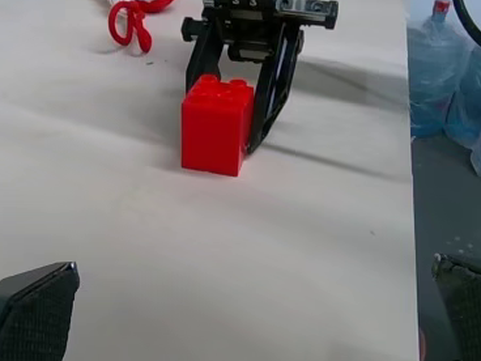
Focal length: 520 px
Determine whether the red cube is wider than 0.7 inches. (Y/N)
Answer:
Y
